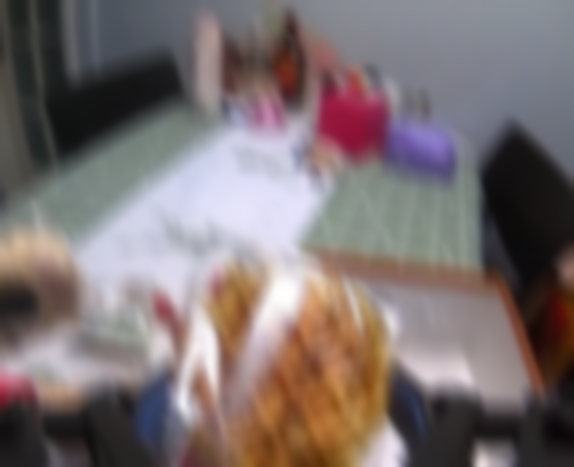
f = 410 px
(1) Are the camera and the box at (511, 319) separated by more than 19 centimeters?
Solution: yes
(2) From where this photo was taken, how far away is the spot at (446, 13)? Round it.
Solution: About 87 centimeters.
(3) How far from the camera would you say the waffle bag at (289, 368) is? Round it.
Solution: Looks like 12 centimeters.
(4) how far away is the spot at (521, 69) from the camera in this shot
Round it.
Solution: Around 87 centimeters.
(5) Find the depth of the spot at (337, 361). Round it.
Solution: Depth: 12 centimeters.
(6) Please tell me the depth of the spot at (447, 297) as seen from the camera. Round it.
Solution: About 41 centimeters from the camera.
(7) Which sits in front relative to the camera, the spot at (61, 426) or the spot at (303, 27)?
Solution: The nearer one is the spot at (61, 426).
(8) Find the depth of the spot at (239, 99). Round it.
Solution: It's 108 centimeters away.
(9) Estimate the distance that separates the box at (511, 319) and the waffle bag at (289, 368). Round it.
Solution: Best guess: 32 centimeters.
